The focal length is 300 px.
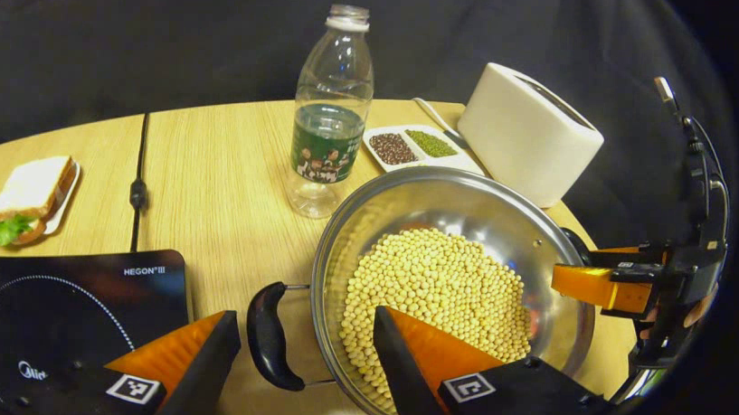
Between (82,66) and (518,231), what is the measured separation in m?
0.68

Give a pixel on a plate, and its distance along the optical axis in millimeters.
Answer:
[58, 215], 175 millimeters

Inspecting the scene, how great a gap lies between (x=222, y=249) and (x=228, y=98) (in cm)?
32.6

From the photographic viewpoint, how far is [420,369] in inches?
4.01

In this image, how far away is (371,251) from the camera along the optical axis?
0.27m

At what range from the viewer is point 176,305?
0.15 m

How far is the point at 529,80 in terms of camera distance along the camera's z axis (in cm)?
41.1

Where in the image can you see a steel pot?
(544, 254)

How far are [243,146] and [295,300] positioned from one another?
0.24 m

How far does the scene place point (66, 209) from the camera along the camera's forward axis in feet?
0.64

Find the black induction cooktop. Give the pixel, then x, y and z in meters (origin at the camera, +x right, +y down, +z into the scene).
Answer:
(73, 310), at (-0.200, 0.093, 0.111)

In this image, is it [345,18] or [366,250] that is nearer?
[345,18]

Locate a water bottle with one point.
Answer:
(331,115)

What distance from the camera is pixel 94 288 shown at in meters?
0.13

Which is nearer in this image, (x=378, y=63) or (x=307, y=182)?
(x=307, y=182)

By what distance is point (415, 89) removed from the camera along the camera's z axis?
566 millimetres

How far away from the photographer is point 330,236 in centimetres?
19.6

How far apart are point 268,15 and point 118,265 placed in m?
0.43

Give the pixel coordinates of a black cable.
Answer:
[138,185]

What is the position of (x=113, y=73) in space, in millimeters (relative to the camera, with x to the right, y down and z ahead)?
(-392, -246, 276)

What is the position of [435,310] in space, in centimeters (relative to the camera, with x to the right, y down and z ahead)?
(6.5, 10.7, 24.9)

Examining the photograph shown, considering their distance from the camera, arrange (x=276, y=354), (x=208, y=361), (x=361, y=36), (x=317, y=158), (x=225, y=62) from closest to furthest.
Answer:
(x=208, y=361) < (x=276, y=354) < (x=361, y=36) < (x=317, y=158) < (x=225, y=62)
